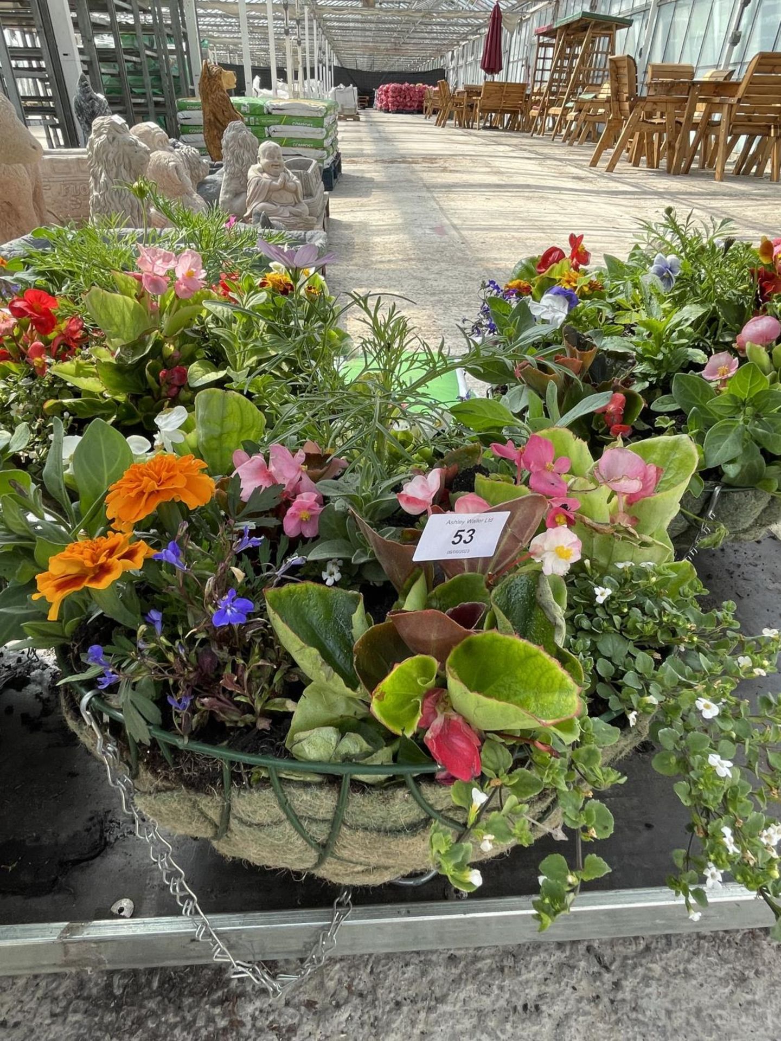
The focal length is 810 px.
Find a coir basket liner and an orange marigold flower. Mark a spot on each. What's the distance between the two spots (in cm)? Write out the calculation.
Coir basket liner: pixel (308, 808), depth ≈ 52.4 cm
Orange marigold flower: pixel (89, 567), depth ≈ 48.6 cm
Difference across the image ≈ 20.4 cm
Depth difference = 52.4 - 48.6 = 3.8 cm
Total distance = √(difference across the image² + depth difference²) = √(20.4² + 3.8²) = 20.8 cm
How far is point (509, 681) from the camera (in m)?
0.493
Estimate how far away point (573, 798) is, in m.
0.506
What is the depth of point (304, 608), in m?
0.535
